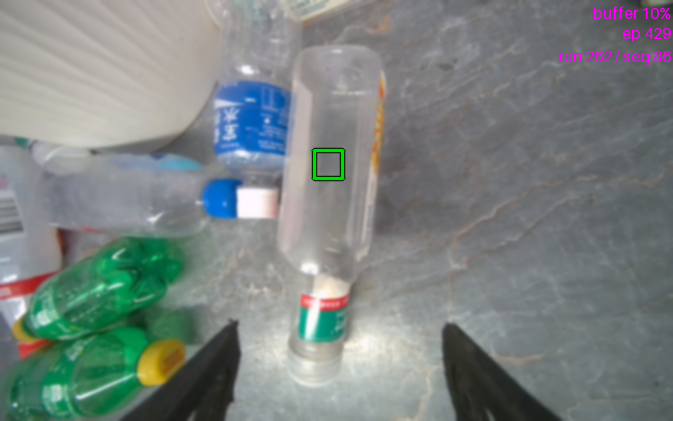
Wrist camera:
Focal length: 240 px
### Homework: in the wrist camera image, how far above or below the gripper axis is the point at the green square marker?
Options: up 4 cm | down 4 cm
up 4 cm

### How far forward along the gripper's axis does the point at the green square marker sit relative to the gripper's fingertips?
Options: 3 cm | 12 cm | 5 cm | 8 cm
8 cm

